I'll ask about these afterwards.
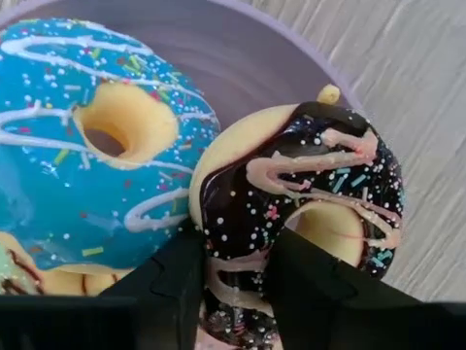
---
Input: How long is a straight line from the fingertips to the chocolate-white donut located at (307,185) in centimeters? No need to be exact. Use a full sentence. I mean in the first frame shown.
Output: From the end effector fingertips to the chocolate-white donut located at (307,185) it is 4 centimeters.
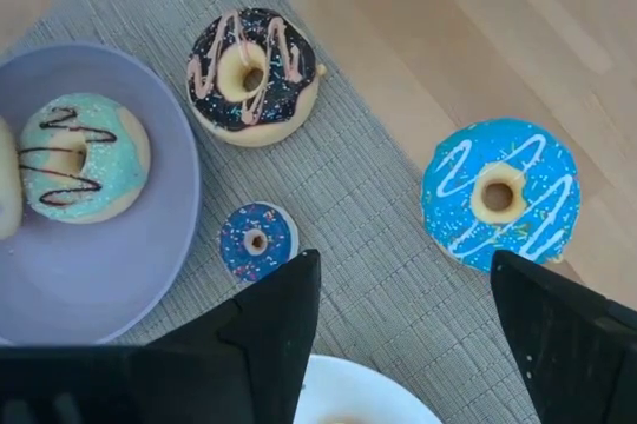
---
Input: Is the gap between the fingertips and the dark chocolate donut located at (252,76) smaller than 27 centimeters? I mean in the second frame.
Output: Yes
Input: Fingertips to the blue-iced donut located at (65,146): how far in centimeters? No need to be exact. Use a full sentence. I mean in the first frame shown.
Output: Measured at the fingertips, my distance to the blue-iced donut located at (65,146) is 6 centimeters.
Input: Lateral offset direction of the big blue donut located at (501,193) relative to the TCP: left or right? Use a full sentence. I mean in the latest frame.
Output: With the gripper as reference, the big blue donut located at (501,193) sits to the right.
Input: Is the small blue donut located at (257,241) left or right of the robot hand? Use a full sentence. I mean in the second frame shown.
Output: Horizontally, the small blue donut located at (257,241) is offset from the gripper to the left.
